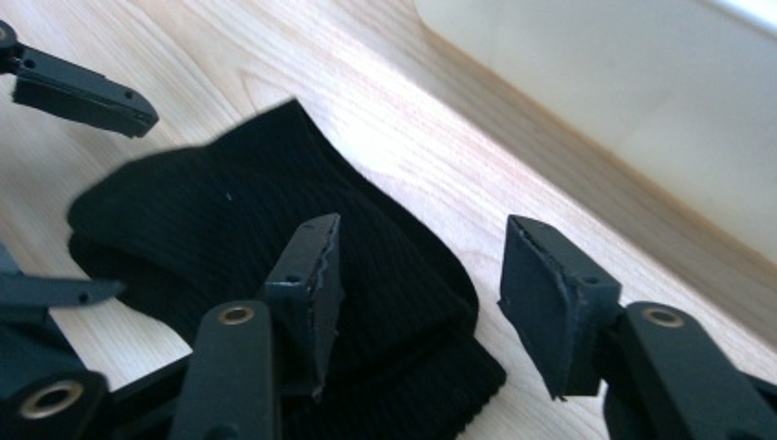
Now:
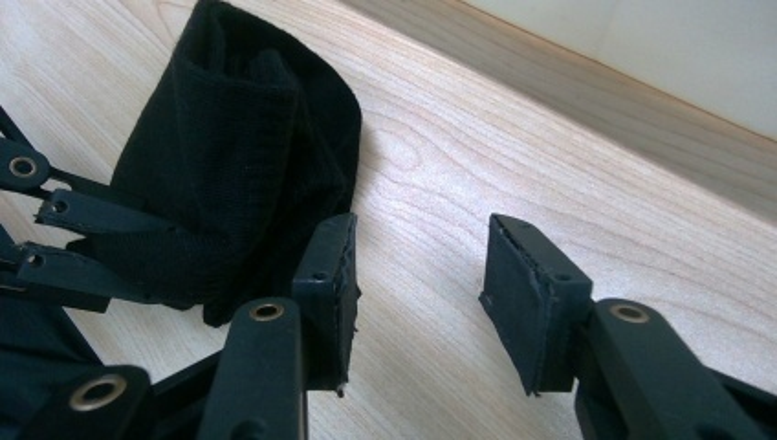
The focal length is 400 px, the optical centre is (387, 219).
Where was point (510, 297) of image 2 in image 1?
on the gripper
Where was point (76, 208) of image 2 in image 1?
moved
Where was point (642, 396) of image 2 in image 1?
on the gripper
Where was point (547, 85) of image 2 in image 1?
[696, 264]
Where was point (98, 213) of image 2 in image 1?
moved
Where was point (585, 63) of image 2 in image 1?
[738, 245]
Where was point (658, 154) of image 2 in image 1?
out of view
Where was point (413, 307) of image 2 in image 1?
out of view
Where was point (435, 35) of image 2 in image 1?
[572, 180]
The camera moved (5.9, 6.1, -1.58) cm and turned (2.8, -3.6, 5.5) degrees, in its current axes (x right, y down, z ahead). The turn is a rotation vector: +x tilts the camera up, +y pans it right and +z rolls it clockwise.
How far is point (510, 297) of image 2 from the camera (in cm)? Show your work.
Match in image 1: it moves with the camera, so can't triangulate
Depth by eye ≈ 8.8 cm
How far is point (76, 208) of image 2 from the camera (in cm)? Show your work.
Match in image 1: it moved, so can't triangulate
Depth by eye ≈ 9.9 cm
